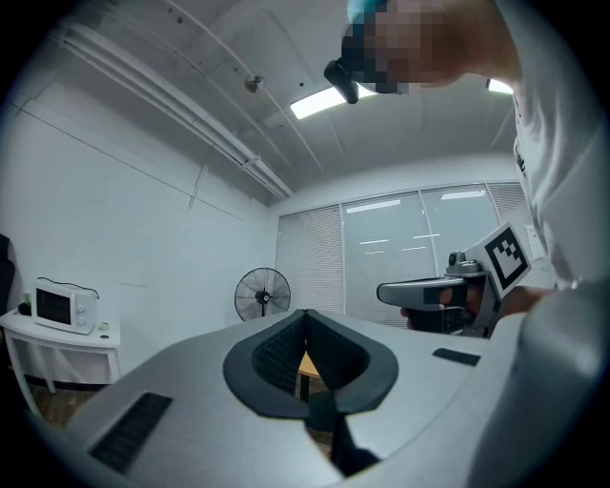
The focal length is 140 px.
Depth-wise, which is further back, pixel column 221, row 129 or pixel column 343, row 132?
It would be pixel column 343, row 132.
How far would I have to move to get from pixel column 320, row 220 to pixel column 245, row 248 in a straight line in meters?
It's about 1.28 metres.
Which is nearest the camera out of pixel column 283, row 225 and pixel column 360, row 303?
Closer: pixel column 360, row 303
